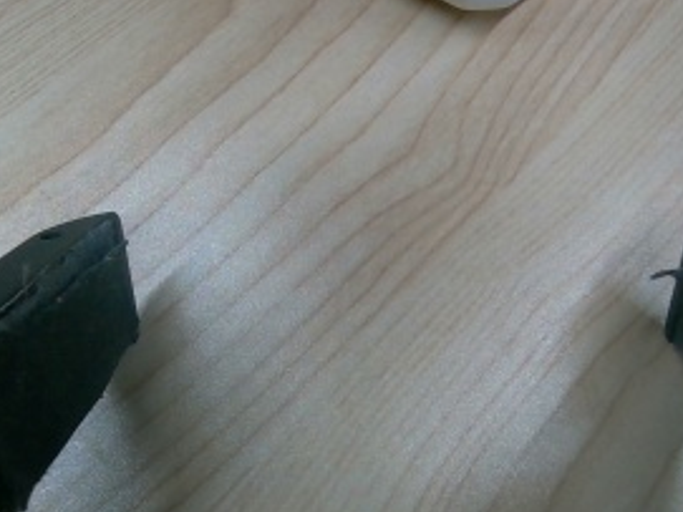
Estimate the real-world distance between the spot at pixel (134, 162) and the spot at pixel (429, 248).
Answer:
About 6.1 cm apart.
Does the spot at pixel (102, 109) appear closer to the camera than the spot at pixel (379, 457) in this picture?
Answer:
no
How far from the camera would you say the spot at pixel (429, 248) is?
Answer:
Around 10.2 cm.
Range to the spot at pixel (359, 6)?
Answer:
Approximately 12.4 cm.
How far away from the viewer does the spot at pixel (134, 162) sit?
Answer:
Looks like 11.0 cm.
Estimate the distance from the camera to the spot at pixel (611, 76).
Answer:
The spot at pixel (611, 76) sits about 11.6 cm away.
The spot at pixel (154, 283) closer than 5.9 cm to the lens?
Answer:
no
